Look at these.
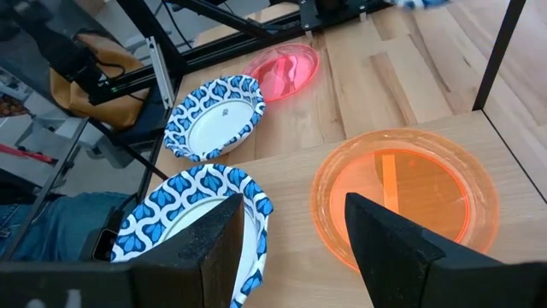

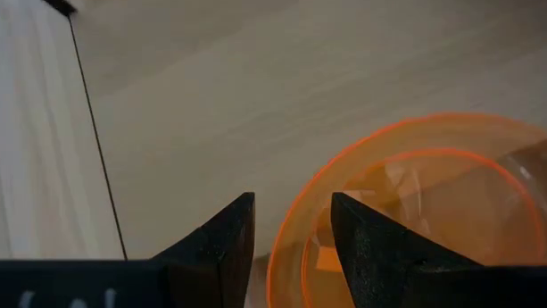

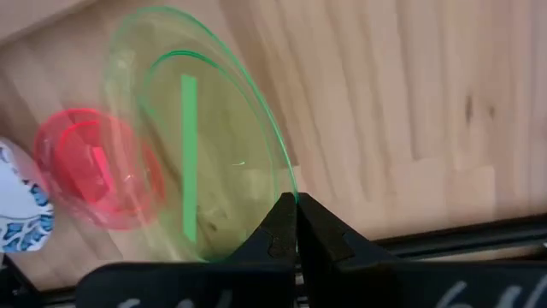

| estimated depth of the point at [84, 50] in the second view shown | 8.7 in. |
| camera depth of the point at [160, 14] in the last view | 10.1 in. |
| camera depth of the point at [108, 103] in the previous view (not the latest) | 7.9 in. |
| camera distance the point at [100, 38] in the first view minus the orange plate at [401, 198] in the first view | 36.2 in. |
